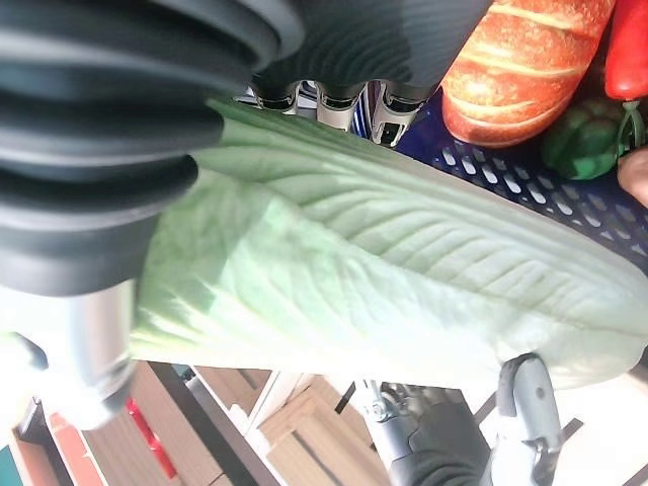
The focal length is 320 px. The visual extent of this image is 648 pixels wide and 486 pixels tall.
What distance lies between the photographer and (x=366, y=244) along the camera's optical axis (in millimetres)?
98

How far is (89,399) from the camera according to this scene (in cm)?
7.7

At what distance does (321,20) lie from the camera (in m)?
0.071

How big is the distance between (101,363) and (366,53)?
10.5 centimetres

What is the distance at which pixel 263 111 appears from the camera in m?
0.093

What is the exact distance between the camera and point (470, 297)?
0.111 meters

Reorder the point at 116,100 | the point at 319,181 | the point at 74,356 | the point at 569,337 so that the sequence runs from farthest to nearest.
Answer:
the point at 569,337 > the point at 319,181 > the point at 74,356 > the point at 116,100

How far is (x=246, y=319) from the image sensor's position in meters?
0.093

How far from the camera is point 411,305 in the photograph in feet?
0.346

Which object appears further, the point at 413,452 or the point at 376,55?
the point at 413,452

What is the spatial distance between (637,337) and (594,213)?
31.6 centimetres

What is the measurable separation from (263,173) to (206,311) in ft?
0.138

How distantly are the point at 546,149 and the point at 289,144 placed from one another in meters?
0.424

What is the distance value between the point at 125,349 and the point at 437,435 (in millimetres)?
169

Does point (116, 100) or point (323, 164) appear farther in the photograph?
point (323, 164)

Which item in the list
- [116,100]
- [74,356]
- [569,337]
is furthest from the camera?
[569,337]

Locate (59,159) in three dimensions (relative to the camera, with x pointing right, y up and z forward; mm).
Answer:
(-37, 14, 48)

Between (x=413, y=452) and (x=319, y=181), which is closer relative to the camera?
(x=319, y=181)

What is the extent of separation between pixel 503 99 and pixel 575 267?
0.268 meters

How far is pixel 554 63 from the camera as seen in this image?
0.932 ft

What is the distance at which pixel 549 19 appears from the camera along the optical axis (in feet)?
0.886

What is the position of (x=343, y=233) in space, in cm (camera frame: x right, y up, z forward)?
(1.1, 0.7, 9.6)

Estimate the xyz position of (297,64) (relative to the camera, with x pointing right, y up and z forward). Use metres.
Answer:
(-0.003, 0.054, 0.090)
